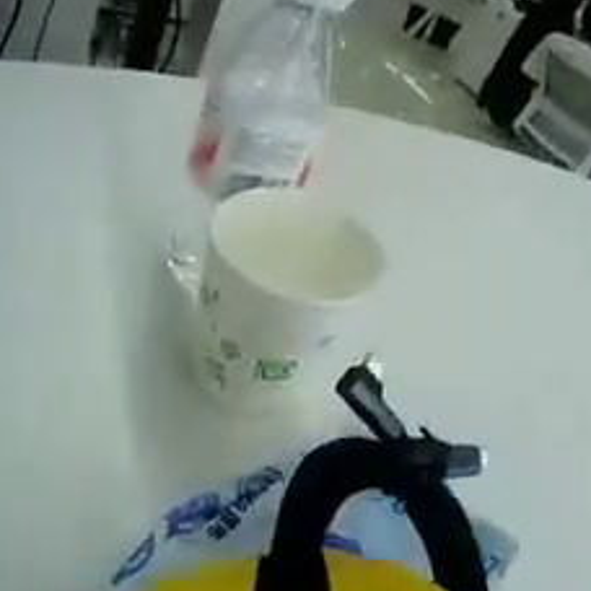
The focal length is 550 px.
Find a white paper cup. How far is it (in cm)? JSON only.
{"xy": [291, 268], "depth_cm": 20.9}
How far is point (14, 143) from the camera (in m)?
0.33
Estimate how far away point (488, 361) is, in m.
0.35
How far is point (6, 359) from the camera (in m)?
0.22
